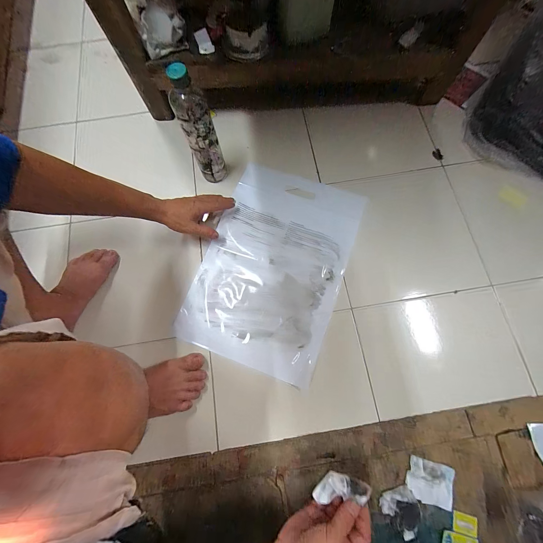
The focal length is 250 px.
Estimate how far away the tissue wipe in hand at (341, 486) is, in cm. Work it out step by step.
Edges: (316, 484), (369, 498)
Real span ≈ 7.8 cm
Span in pixels = √((369 - 316)² + (498 - 484)²) = 55 px
Depth = focal length · real span / span in pixels = 250 · 7.8 / 55 = 35.5 cm
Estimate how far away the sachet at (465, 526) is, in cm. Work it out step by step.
Edges: (453, 510), (477, 538)
Real span ≈ 5.8 cm
Span in pixels = √((477 - 453)² + (538 - 510)²) = 37 px
Depth = focal length · real span / span in pixels = 250 · 5.8 / 37 = 39.2 cm
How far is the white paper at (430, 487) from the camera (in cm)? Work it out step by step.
Edges: (406, 475), (453, 489)
Real span ≈ 8.2 cm
Span in pixels = √((453 - 406)² + (489 - 475)²) = 49 px
Depth = focal length · real span / span in pixels = 250 · 8.2 / 49 = 41.8 cm
